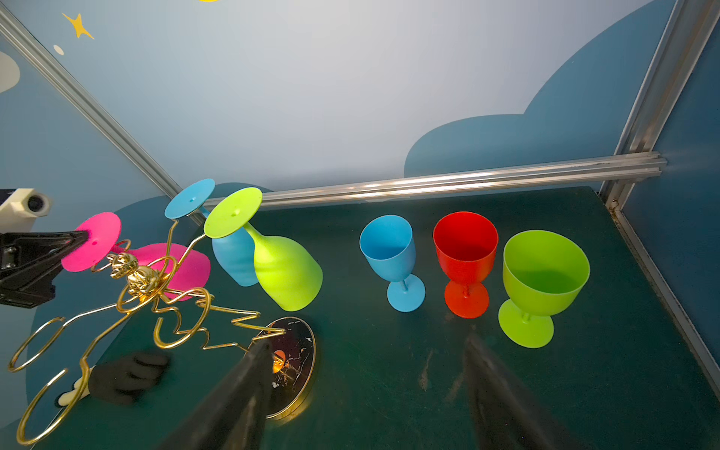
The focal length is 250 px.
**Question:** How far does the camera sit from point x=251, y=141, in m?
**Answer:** 0.664

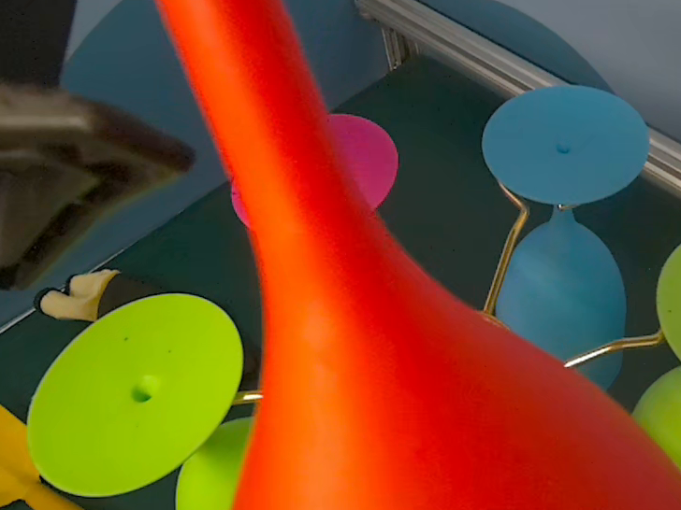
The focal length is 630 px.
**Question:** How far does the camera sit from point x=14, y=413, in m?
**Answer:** 0.673

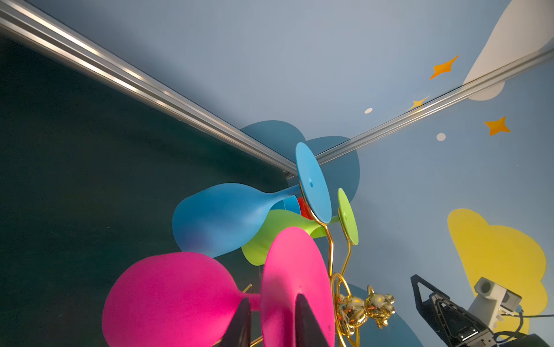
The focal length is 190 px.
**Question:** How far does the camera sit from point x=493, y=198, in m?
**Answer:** 0.588

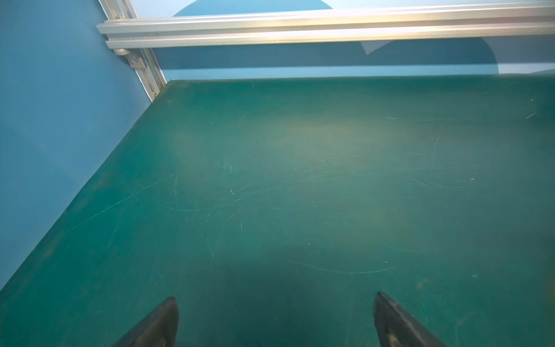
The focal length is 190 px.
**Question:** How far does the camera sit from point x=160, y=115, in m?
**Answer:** 0.296

